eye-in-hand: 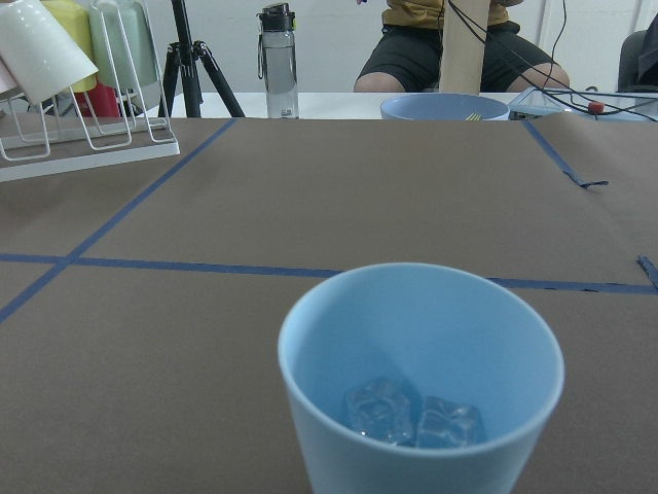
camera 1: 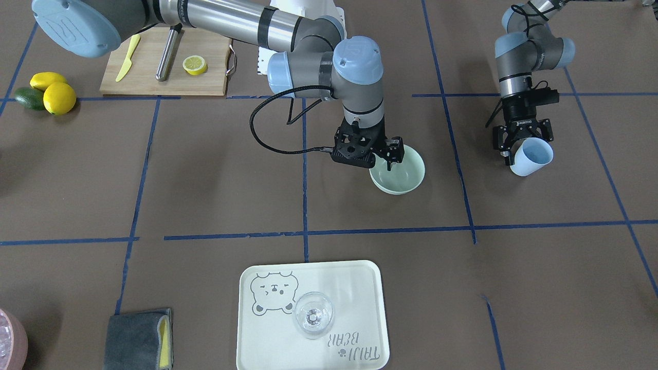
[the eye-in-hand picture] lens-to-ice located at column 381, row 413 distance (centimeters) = 17.1
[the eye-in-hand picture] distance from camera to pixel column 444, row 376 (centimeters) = 16.8
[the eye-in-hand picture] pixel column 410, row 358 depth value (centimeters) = 17.0
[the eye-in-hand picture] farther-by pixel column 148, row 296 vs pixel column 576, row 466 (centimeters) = 11.5
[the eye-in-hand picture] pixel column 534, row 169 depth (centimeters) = 48.3
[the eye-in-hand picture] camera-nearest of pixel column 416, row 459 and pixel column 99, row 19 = pixel column 416, row 459
